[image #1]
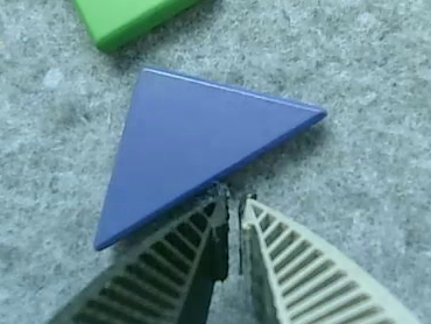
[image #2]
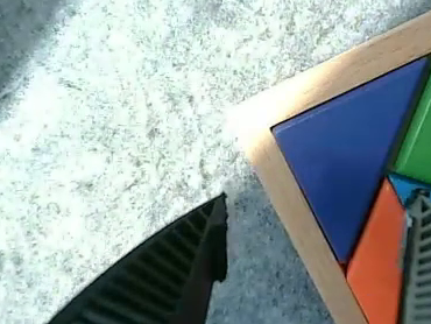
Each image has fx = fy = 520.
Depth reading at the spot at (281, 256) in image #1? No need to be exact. It's roughly 10 cm from the lens.
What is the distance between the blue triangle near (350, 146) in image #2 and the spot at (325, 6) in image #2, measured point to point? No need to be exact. 4 cm or so.
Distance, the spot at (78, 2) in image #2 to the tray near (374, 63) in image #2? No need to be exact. roughly 9 cm
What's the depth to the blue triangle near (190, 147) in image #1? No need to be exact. The camera is 13 cm from the blue triangle near (190, 147) in image #1.
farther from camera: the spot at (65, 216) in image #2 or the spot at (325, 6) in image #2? Looks like the spot at (65, 216) in image #2.
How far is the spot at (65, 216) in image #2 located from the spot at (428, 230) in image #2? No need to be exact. It's about 12 cm.
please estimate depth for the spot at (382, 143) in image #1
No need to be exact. It's about 13 cm away.
